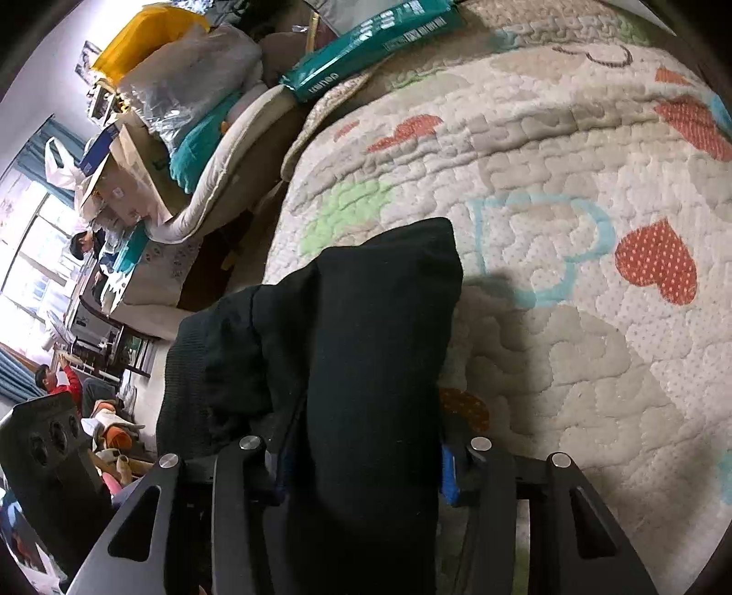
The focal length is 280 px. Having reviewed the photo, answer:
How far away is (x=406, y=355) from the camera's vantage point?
3.91 inches

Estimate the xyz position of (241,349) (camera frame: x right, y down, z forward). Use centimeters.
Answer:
(-6.3, 1.8, 13.8)

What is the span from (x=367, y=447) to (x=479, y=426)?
2.83 inches

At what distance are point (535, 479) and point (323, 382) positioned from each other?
0.084 meters

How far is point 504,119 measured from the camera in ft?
0.532

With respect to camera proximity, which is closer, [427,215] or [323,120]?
[427,215]

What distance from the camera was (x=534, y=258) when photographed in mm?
141

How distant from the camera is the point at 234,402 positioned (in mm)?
130

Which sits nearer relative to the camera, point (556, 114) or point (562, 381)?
point (562, 381)

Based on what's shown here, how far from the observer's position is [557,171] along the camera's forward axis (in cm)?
14.4

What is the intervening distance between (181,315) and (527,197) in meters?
1.185

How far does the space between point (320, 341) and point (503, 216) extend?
0.463 feet

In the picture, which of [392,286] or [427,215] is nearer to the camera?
[392,286]

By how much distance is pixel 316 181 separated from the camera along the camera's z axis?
0.305m

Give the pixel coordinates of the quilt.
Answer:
(571,366)

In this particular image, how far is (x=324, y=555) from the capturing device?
0.240ft

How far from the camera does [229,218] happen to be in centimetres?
59.0

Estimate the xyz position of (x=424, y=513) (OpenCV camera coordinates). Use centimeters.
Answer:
(2.2, 6.9, 7.9)
